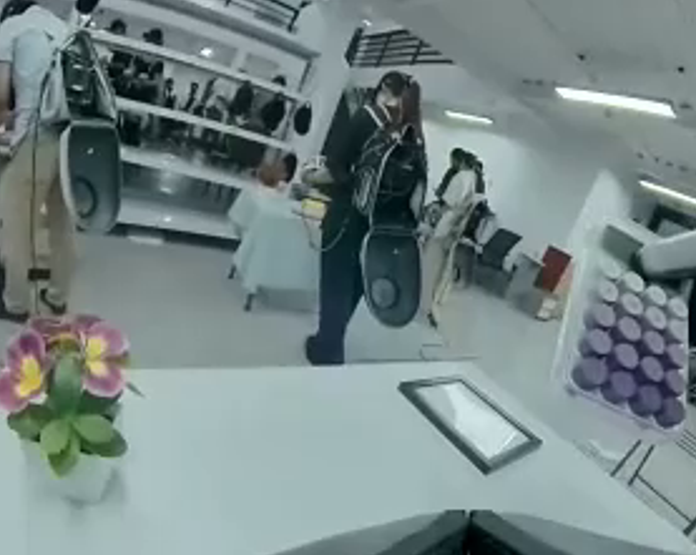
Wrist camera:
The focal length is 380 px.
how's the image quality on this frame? It's soft and low-res, with a cool greenish tint and some wide-angle distortion.
What's the camera's distance to the spot seen at [634, 350]? Roughly is fine. Around 0.2 m
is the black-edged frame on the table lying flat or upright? flat
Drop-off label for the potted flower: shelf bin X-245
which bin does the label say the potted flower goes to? shelf bin X-245
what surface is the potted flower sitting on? a white tabletop
